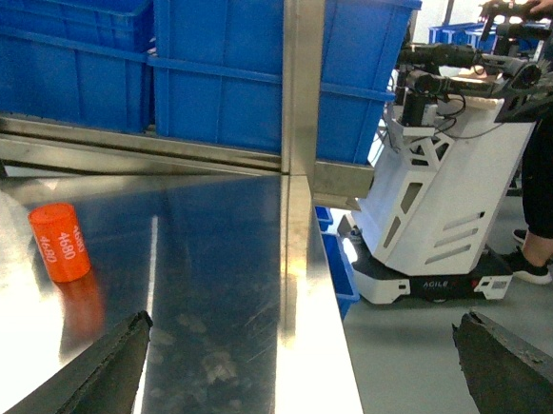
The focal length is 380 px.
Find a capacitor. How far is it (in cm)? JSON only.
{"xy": [60, 243], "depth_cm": 42.5}
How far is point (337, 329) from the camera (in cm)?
39.1
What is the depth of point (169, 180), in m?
0.730
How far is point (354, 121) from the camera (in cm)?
78.0
